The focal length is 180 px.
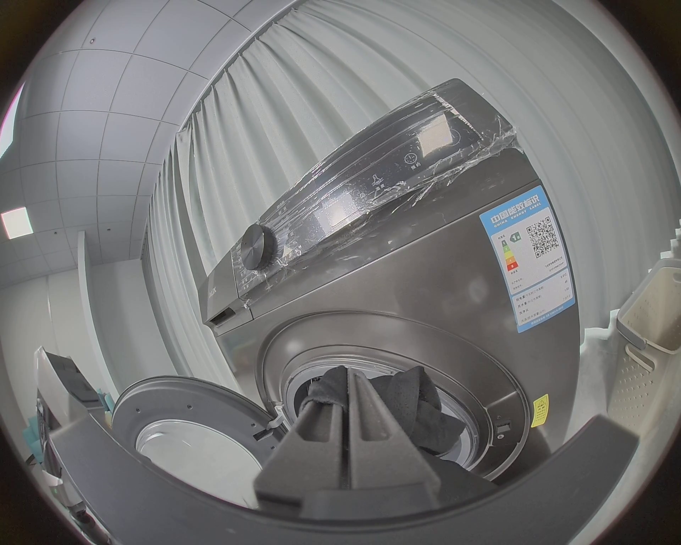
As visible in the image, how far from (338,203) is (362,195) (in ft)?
0.083

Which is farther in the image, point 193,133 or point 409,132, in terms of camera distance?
point 193,133

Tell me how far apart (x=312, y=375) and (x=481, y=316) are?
0.731ft

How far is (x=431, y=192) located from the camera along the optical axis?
5.26 inches

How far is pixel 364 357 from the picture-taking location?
0.671ft

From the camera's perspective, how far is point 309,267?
0.653 feet

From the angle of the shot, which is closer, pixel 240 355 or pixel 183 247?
pixel 240 355

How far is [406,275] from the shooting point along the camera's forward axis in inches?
6.22

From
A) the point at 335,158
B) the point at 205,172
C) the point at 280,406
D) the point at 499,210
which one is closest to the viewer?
the point at 499,210

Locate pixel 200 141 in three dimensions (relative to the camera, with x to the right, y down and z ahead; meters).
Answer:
(-1.247, -1.157, 1.161)

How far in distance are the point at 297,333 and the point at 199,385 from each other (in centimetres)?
25.0

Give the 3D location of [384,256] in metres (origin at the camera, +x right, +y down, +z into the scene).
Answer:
(0.039, -0.014, 0.162)

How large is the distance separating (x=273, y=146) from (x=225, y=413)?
1.131m

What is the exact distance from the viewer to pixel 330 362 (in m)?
0.221

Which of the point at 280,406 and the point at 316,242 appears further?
the point at 280,406

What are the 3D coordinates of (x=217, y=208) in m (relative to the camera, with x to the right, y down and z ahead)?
(-0.863, -0.446, 1.102)

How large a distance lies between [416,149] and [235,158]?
1303 millimetres

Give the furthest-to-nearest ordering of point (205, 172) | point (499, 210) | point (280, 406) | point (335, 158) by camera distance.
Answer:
point (205, 172), point (280, 406), point (335, 158), point (499, 210)

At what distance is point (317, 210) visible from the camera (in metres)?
0.181

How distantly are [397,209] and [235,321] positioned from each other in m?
0.313

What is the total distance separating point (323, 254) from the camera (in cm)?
18.7

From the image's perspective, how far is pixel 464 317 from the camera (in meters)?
0.141

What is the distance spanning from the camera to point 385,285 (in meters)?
0.168
